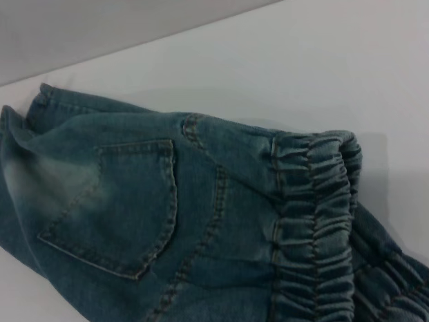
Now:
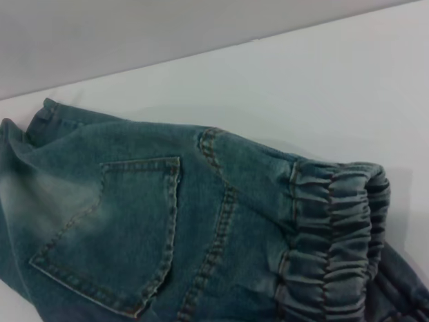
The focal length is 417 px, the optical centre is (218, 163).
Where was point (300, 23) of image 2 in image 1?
out of view
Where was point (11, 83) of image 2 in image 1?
[6, 70]
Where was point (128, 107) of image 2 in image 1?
[120, 87]
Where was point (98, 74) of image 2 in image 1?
[89, 56]
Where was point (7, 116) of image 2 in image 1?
[6, 103]
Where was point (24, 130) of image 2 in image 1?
[24, 116]
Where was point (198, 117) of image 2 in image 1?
[186, 93]
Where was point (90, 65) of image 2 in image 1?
[80, 47]
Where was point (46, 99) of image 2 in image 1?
[42, 84]
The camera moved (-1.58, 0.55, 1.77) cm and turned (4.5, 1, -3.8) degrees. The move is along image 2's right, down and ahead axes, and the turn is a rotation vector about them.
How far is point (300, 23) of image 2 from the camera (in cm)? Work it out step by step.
Same point in image 1: out of view, so can't triangulate
Depth ≈ 36.7 cm
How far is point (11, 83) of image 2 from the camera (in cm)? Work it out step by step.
Same point in image 1: (6, 70)
Lens distortion: small
Corrected for the turn = (6, 70) rotated by (-4.5, -1, 3.8) degrees = (6, 89)
Disparity in y = 89 - 83 = 6 px, too small to triangulate
Depth ≈ 55.9 cm
